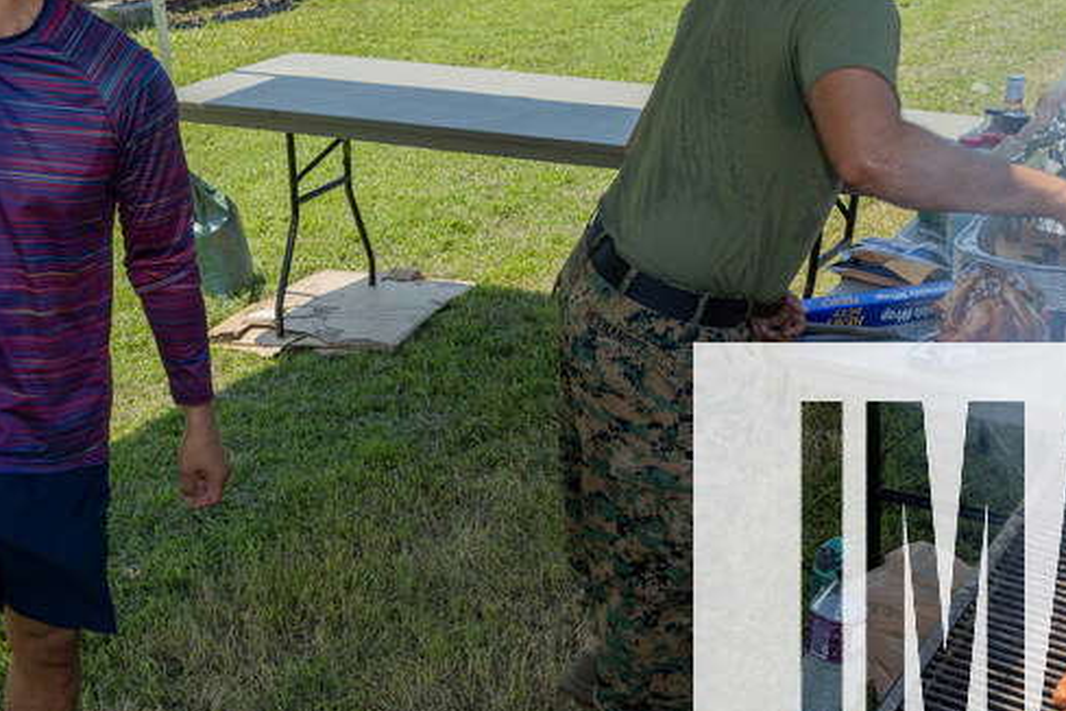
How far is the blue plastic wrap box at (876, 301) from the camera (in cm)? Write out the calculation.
Edge pixels: (801, 304), (951, 287)
Physical size: about 34.6 cm
Apparent size = sqrt((951 - 801)^2 + (304 - 287)^2) = 151 px
Focal length: about 1520 px
Depth = focal length * physical size / apparent size = 1520 * 34.6 / 151 = 348.3 cm
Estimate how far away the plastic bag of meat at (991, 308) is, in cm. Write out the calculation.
Edge pixels: (939, 322), (1047, 322)
Physical size: about 22.1 cm
Apparent size = 1047 - 939 = 108 px
Depth = focal length * physical size / apparent size = 1520 * 22.1 / 108 = 311.0 cm
